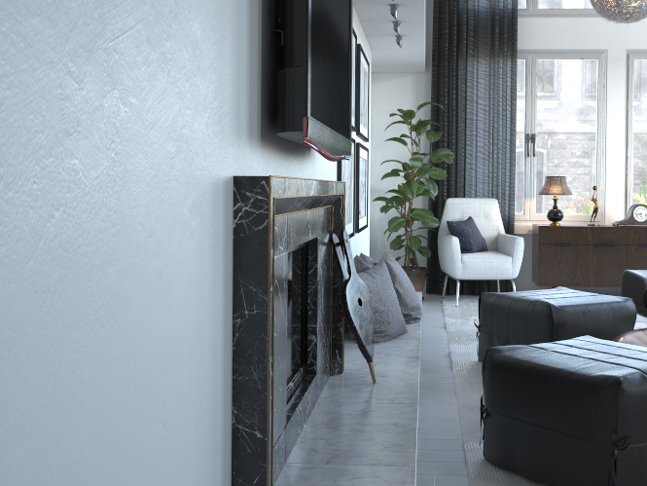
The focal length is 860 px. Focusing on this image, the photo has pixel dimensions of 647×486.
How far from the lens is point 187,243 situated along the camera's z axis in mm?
1481

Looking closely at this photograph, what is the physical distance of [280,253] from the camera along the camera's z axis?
2235mm

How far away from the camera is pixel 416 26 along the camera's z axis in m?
5.21

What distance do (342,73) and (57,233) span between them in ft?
6.68

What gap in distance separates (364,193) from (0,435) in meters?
4.63

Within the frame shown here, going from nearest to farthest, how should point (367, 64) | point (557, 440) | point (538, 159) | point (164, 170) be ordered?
point (164, 170)
point (557, 440)
point (367, 64)
point (538, 159)

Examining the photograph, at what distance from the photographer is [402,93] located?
24.0 ft

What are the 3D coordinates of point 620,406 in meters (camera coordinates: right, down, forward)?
(0.83, 0.46, 2.39)

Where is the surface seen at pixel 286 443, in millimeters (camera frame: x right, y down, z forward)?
(-98, 542, 2373)

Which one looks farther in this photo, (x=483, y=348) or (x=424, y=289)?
(x=424, y=289)

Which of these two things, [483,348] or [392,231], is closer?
[483,348]

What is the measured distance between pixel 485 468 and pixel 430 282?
456cm

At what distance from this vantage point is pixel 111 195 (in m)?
1.12

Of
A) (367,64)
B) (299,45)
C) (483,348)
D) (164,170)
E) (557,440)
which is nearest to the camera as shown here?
(164,170)

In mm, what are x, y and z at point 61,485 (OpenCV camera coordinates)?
(-291, 270, 997)

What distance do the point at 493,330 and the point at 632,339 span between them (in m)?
0.87

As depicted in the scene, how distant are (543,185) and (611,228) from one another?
0.77 metres

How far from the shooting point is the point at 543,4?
23.5 ft

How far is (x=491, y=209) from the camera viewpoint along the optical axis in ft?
23.1

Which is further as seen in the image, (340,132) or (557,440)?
(340,132)

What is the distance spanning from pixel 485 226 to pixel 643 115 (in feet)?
5.49

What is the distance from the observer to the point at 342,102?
2.91 metres

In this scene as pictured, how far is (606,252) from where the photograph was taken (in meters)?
6.72
